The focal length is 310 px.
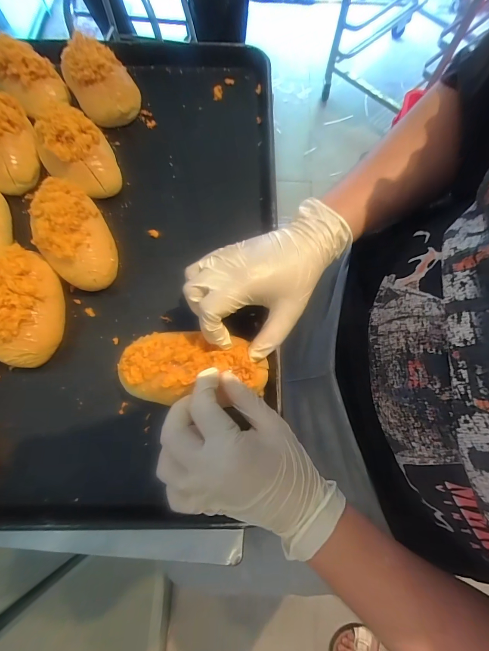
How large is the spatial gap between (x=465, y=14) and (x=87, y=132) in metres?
1.273

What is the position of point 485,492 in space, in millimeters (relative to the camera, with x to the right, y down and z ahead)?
(147, 102, 190)

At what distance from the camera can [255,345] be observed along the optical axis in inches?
11.15

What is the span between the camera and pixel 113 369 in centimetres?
33.2

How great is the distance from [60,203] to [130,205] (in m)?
0.095

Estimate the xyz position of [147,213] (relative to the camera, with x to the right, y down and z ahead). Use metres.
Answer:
(-0.124, -0.144, 0.399)

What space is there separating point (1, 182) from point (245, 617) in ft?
3.896

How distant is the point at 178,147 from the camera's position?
427 millimetres

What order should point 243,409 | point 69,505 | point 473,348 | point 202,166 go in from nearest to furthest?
point 473,348
point 243,409
point 69,505
point 202,166

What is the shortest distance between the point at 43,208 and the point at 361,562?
42.2 centimetres

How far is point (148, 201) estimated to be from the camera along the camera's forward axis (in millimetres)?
405

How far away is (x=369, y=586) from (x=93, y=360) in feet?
1.022

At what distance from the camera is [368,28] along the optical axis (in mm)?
1229

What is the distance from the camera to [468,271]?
0.205 meters

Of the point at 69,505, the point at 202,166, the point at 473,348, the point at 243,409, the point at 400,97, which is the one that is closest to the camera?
the point at 473,348

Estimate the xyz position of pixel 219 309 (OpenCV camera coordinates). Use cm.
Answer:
(-2.0, -1.3, 25.0)

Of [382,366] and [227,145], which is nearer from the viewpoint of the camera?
[382,366]

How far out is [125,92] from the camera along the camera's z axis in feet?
1.385

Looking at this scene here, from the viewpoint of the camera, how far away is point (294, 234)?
27.7 centimetres

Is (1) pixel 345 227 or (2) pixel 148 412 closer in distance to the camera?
(1) pixel 345 227

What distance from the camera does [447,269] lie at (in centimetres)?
21.7

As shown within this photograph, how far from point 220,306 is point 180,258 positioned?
162 millimetres

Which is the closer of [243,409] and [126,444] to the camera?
[243,409]
